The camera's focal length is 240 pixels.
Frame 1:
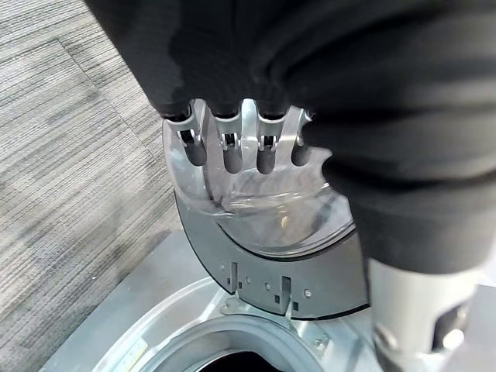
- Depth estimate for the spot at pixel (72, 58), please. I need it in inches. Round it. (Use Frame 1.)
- about 19 inches
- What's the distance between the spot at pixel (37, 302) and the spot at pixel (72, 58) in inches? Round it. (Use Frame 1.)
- about 19 inches
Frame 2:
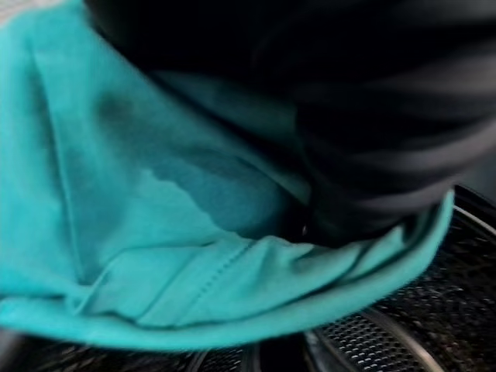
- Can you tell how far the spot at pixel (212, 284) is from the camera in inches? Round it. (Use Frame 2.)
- about 3 inches
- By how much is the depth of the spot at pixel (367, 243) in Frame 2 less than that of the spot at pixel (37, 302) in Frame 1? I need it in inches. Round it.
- 15 inches
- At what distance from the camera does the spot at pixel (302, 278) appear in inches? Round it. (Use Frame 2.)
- about 3 inches
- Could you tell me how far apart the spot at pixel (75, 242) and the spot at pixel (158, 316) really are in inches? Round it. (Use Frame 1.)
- about 10 inches
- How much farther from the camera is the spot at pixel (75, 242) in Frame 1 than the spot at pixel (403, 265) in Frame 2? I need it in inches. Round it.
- 17 inches
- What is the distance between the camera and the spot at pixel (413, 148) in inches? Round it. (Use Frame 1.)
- about 2 inches
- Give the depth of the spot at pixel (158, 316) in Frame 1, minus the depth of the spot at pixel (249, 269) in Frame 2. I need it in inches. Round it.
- 13 inches
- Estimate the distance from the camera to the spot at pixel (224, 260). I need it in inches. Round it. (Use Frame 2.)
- about 3 inches
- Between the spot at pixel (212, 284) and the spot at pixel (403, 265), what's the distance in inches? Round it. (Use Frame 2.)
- about 2 inches
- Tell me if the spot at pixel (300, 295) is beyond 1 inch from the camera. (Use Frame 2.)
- yes
